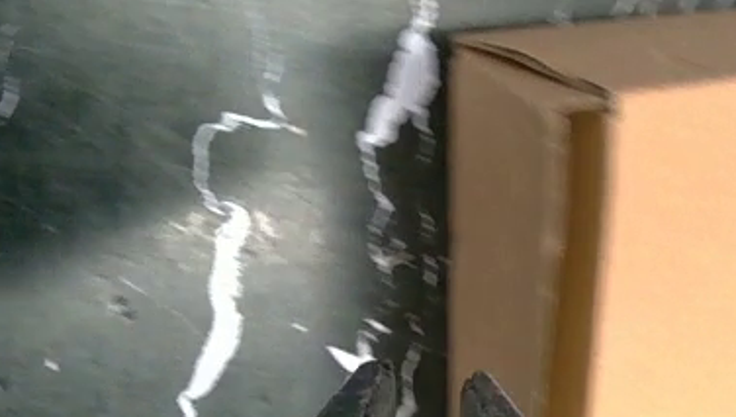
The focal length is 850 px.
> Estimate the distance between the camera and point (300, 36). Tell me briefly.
About 18.4 cm from the camera.
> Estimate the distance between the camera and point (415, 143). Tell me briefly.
About 20.3 cm from the camera.
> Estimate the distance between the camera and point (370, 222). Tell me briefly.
About 20.5 cm from the camera.
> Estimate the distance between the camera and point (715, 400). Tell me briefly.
About 18.1 cm from the camera.
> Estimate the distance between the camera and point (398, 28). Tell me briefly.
About 19.2 cm from the camera.
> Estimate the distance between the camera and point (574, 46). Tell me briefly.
About 18.3 cm from the camera.
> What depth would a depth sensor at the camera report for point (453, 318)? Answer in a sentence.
That's 21.8 cm.
